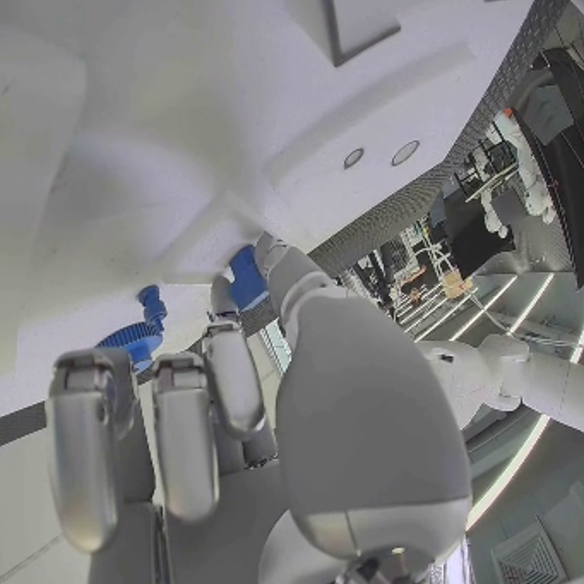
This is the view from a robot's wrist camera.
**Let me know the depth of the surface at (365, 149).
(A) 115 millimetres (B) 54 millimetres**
(A) 115 millimetres

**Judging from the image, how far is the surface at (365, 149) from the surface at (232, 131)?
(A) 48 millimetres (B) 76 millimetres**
(B) 76 millimetres

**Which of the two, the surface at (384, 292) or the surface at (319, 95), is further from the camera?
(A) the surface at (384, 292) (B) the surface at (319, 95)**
(A) the surface at (384, 292)

